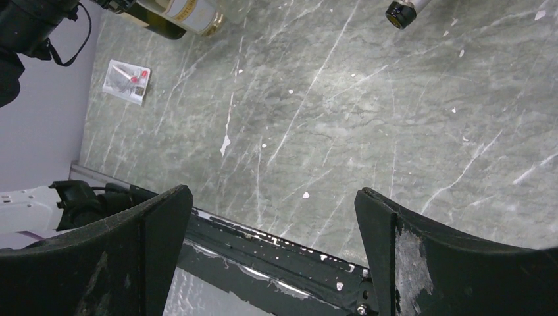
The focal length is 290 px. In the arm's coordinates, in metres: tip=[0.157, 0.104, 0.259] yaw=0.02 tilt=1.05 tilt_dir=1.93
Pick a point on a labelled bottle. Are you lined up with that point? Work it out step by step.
Labelled bottle: at (194, 14)
Spot straight below the gripper: (378, 186)
Offset right in the picture ≈ -0.276 m
Offset up in the picture ≈ 0.285 m
Picture right, in the arm's axes = (cos(yaw), sin(yaw)) = (cos(0.02), sin(0.02)) = (1.000, 0.020)
Picture up, in the arm's axes = (-sin(yaw), cos(yaw)) = (-0.020, 1.000)
Move = offset right * picture right + offset up * picture up = -0.276 * (1.000, 0.020) + 0.285 * (-0.020, 1.000) = (-0.282, 0.279) m
New position = tip + move = (0.157, 0.104) + (-0.282, 0.279) = (-0.125, 0.383) m
Length of the move = sqrt((-0.282)^2 + 0.279^2) = 0.397 m
Lined up (within 0.02 m)? 0.397 >= 0.02, so no
